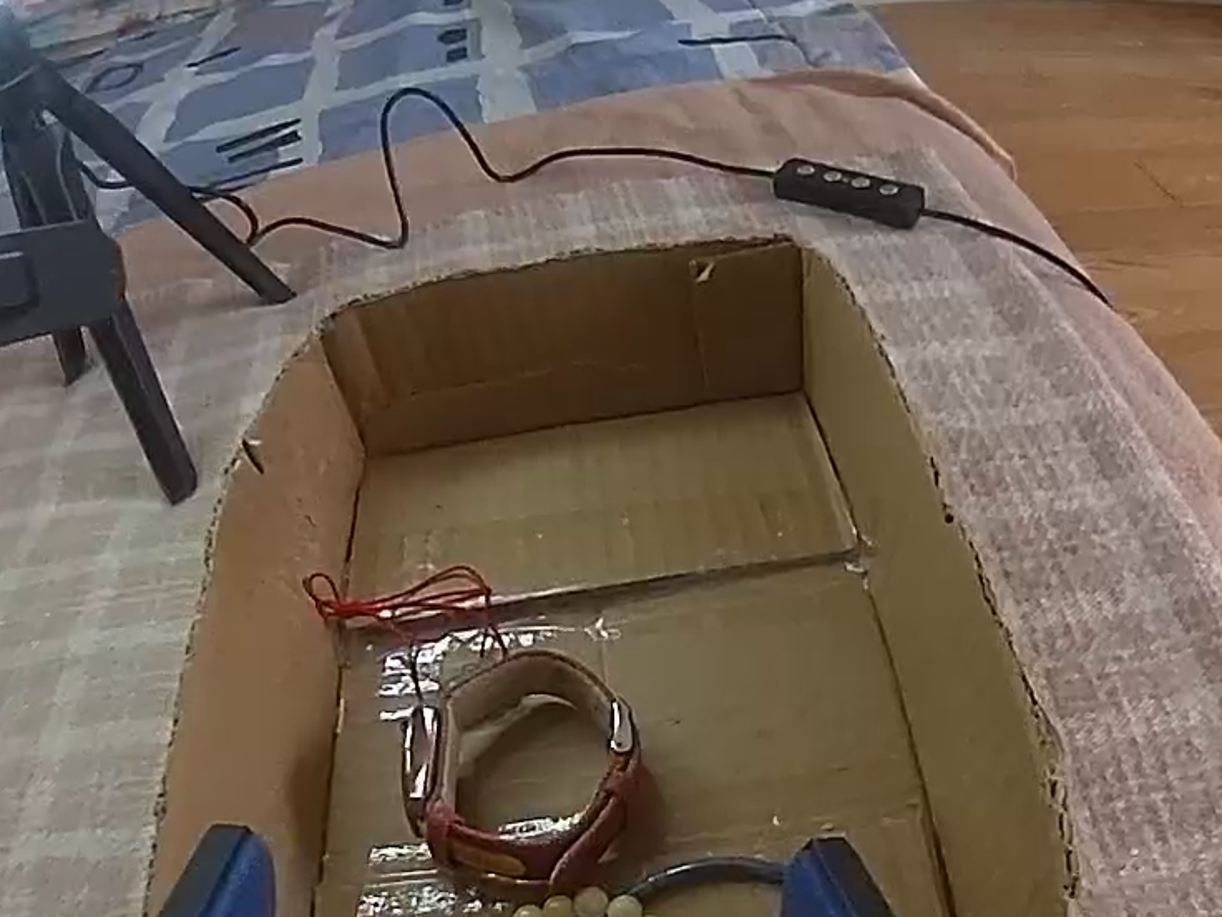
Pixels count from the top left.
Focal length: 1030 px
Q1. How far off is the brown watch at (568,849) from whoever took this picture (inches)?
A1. Approximately 8.8 inches

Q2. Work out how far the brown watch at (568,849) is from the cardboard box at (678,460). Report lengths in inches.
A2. Approximately 5.6 inches

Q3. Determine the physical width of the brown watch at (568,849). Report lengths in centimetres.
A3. Approximately 5.5 centimetres

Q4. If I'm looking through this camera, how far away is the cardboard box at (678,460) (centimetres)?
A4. Approximately 32.1 centimetres

